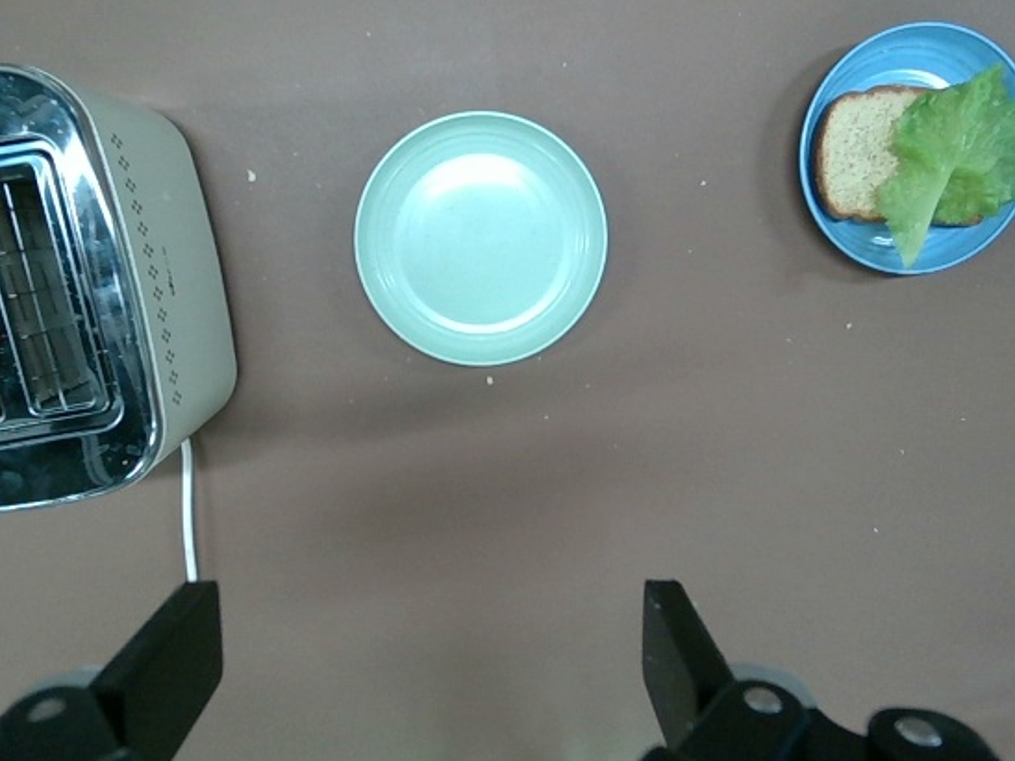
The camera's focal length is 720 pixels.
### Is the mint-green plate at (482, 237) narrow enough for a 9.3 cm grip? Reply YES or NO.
NO

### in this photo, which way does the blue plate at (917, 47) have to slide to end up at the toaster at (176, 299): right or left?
left

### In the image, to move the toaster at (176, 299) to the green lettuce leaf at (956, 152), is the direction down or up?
up

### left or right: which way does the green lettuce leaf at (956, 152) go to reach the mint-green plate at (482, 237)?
left

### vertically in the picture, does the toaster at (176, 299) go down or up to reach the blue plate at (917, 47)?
up

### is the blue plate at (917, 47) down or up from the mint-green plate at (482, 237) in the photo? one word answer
up

